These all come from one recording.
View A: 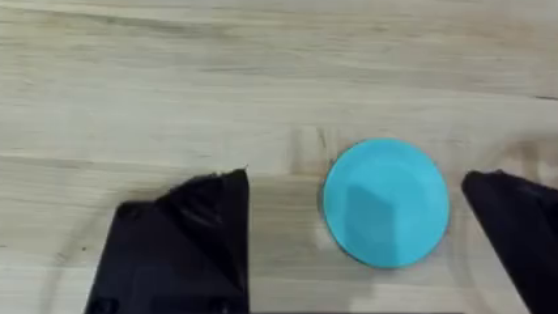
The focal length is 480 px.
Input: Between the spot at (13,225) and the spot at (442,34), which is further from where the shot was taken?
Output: The spot at (442,34).
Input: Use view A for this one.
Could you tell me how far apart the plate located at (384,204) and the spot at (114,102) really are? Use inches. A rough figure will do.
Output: 10 in.
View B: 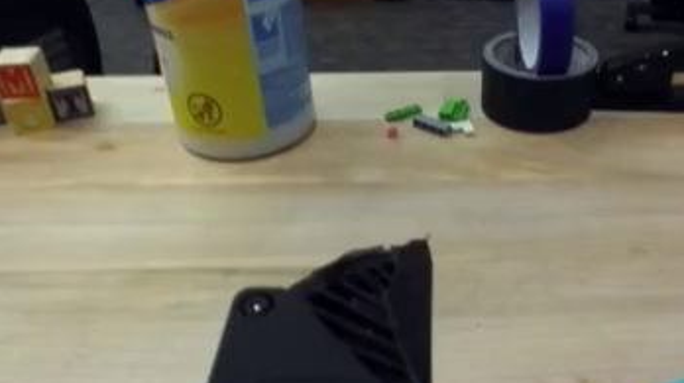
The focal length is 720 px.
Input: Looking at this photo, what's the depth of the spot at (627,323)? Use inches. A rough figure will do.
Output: 15 in.
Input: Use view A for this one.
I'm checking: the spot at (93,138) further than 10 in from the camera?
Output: Yep.
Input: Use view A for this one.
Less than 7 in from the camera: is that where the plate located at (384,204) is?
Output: Nope.
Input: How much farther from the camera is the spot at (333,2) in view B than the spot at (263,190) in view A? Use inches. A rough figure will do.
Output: 110 in.
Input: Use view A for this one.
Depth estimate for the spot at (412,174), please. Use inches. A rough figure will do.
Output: 17 in.
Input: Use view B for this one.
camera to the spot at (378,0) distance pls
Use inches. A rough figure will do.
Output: 127 in.
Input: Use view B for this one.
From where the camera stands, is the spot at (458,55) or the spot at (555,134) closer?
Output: The spot at (555,134).
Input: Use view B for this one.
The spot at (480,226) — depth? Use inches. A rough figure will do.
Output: 18 in.
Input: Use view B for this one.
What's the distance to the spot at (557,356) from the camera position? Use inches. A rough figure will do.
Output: 15 in.
